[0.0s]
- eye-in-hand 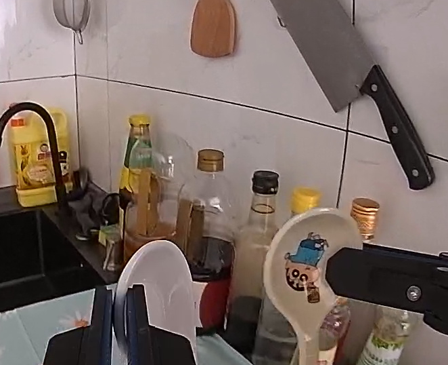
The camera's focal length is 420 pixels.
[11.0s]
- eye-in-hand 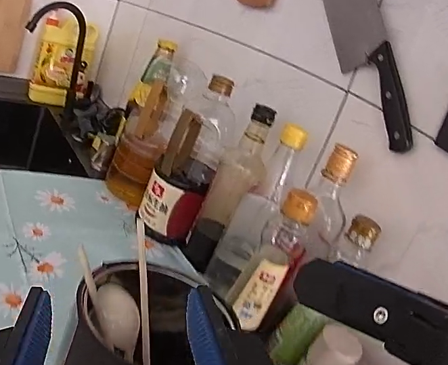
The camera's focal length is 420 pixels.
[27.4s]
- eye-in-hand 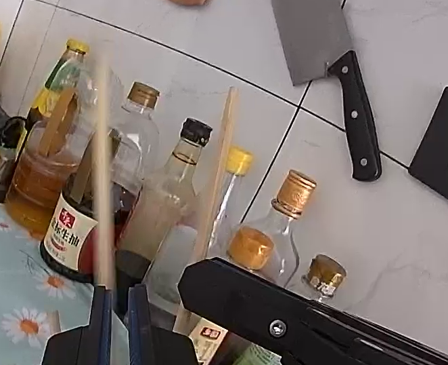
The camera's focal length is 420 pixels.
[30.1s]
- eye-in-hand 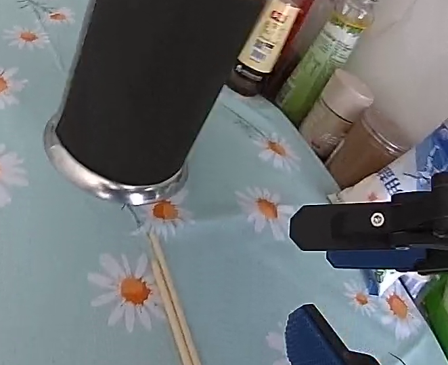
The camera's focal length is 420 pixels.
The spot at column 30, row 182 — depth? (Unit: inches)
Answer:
10.6
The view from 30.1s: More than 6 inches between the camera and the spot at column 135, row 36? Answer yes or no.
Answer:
Yes
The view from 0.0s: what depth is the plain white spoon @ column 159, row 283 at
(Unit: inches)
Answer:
5.9
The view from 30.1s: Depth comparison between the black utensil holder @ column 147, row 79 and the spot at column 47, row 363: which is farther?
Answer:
black utensil holder @ column 147, row 79
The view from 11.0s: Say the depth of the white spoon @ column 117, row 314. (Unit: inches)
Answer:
10.2
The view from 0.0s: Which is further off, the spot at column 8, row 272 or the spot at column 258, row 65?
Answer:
spot at column 8, row 272
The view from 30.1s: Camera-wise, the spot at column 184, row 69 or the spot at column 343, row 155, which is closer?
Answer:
spot at column 184, row 69
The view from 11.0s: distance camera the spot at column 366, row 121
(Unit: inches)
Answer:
19.1
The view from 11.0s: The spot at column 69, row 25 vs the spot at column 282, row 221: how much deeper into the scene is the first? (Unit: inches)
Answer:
20.8
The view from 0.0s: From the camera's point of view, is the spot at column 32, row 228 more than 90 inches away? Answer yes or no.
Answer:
No
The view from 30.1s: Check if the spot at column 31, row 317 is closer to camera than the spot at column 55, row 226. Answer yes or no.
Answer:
Yes
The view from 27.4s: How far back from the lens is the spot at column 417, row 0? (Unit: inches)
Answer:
14.5
